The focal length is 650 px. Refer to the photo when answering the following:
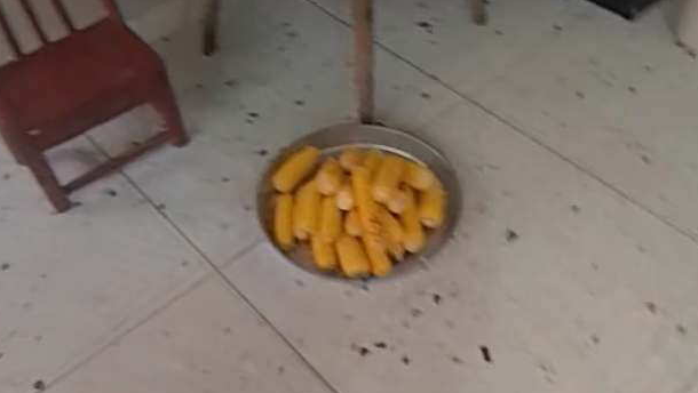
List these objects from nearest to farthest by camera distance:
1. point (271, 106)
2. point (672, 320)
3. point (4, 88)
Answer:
point (672, 320), point (4, 88), point (271, 106)

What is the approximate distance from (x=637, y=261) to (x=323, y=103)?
957mm

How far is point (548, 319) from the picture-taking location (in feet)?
4.634

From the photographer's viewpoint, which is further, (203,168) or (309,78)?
(309,78)

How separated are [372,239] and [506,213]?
0.369 m

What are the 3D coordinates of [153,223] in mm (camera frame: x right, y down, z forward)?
(-509, 70, 1708)

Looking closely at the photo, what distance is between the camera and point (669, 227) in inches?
61.98

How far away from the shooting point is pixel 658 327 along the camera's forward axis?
1.396m

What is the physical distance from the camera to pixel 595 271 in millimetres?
1505

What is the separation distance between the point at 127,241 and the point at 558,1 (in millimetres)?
1590

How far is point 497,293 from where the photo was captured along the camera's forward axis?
1462 mm

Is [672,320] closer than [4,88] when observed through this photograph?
Yes

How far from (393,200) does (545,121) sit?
55.6 centimetres

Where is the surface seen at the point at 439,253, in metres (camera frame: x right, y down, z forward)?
(0.215, 0.134, 1.533)

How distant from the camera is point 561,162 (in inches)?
67.68

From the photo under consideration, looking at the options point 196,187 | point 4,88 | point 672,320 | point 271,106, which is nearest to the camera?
point 672,320

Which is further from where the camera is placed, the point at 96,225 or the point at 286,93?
the point at 286,93

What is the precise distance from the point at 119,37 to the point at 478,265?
111.1 cm

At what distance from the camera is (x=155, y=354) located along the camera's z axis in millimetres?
1417

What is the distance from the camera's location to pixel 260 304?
1.477 meters

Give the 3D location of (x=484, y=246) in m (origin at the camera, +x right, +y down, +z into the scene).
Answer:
(0.325, 0.119, 1.556)

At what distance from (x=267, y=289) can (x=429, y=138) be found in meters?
0.615

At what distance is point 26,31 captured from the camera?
1690 mm
